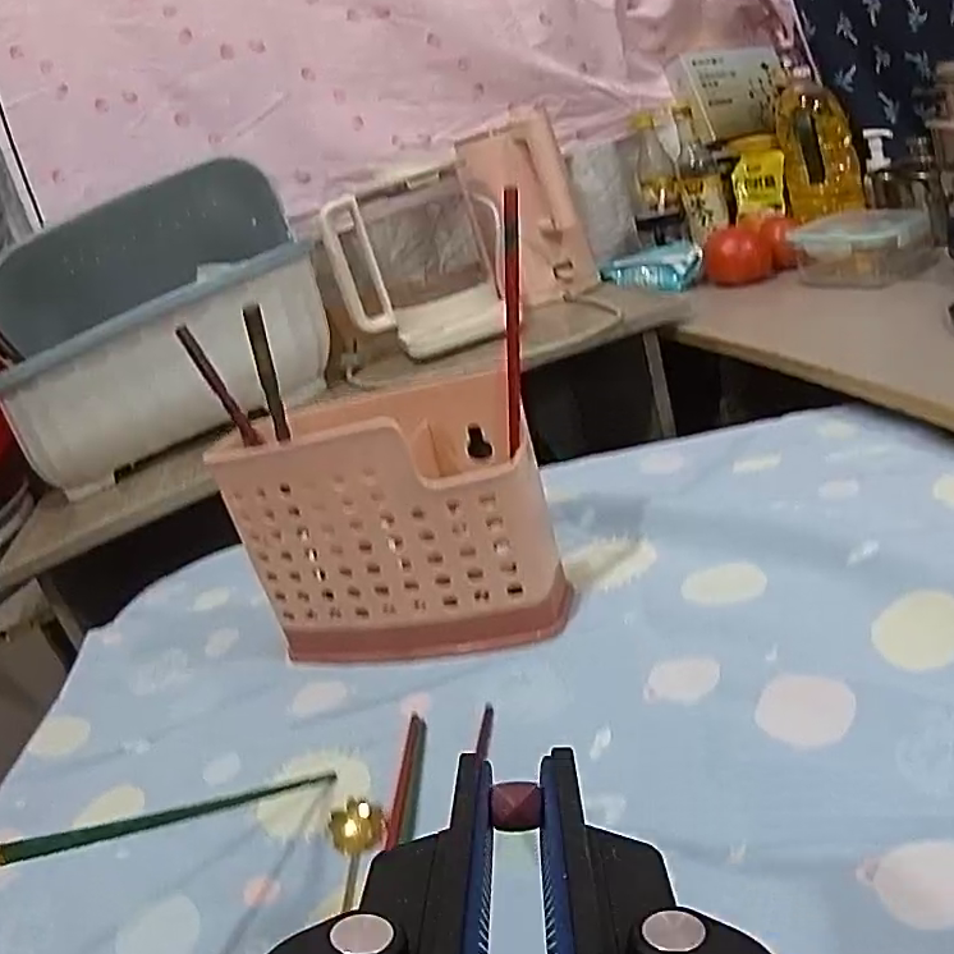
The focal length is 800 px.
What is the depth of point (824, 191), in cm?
92.7
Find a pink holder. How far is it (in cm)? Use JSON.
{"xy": [389, 541], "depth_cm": 43.7}
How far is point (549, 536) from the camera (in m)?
0.451
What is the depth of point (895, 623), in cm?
36.9
